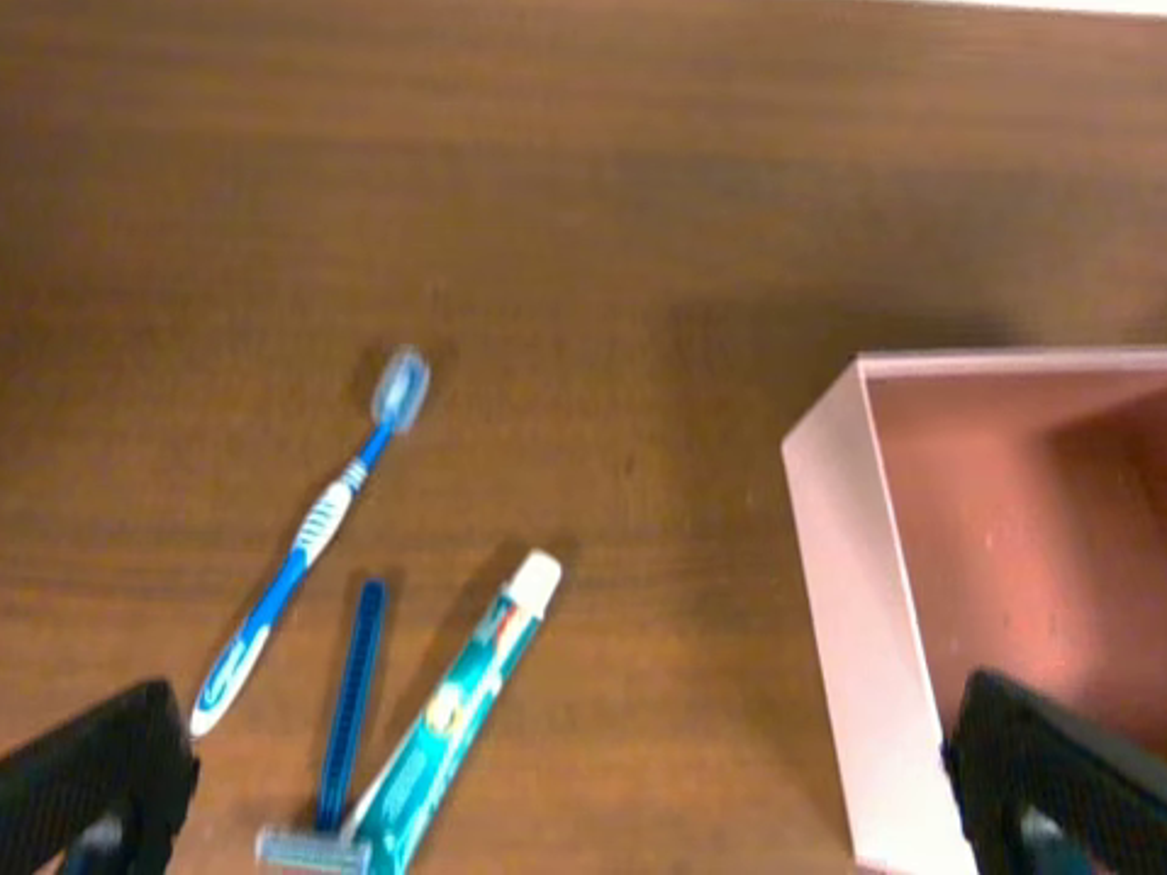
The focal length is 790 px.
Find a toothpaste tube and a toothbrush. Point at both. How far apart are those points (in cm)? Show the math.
Toothpaste tube: at (393, 812), depth ≈ 31.0 cm
Toothbrush: at (405, 383), depth ≈ 37.2 cm
Difference in the image plane ≈ 17.3 cm
Depth difference = 37.2 - 31.0 = 6.2 cm
Distance = √(difference in the image plane² + depth difference²) = √(17.3² + 6.2²) = 18.4 cm
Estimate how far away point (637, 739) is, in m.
0.340
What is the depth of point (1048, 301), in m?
0.450
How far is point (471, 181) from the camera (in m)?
0.450
